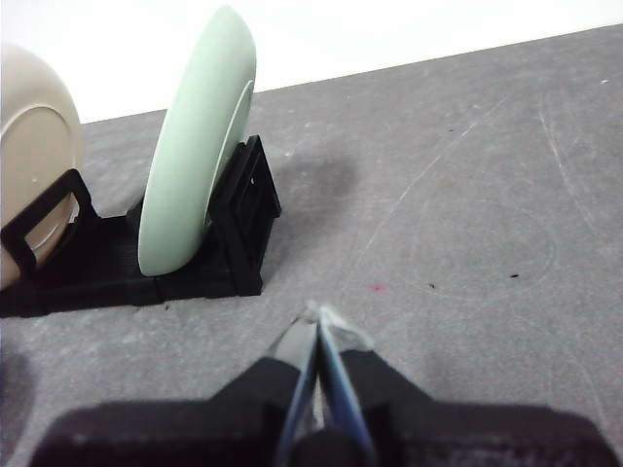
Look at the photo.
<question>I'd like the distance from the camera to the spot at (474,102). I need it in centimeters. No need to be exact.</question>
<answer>It's roughly 53cm from the lens.</answer>
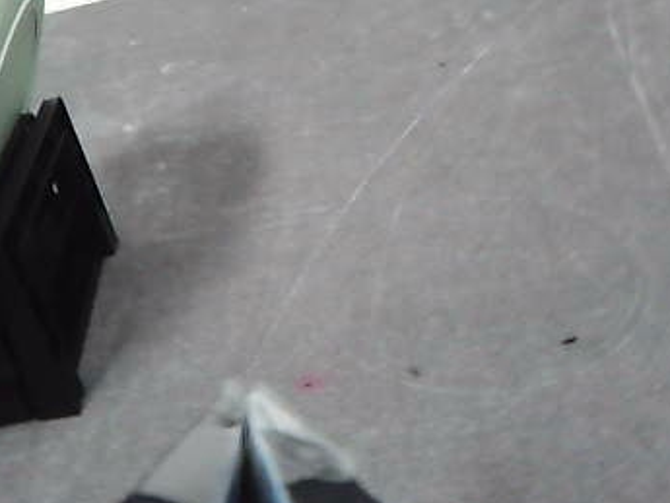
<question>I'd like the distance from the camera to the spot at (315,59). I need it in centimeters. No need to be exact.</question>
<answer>It's roughly 54cm from the lens.</answer>
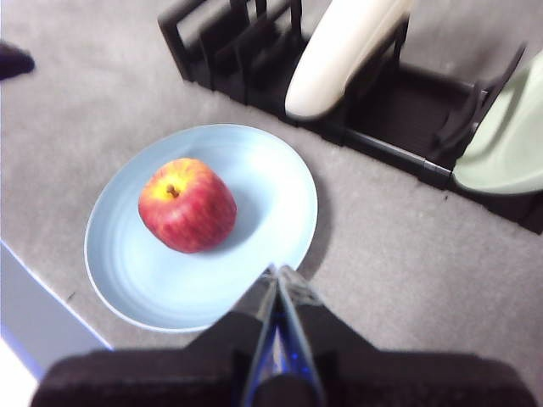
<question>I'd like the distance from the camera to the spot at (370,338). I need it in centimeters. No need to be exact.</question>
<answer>It's roughly 27cm from the lens.</answer>
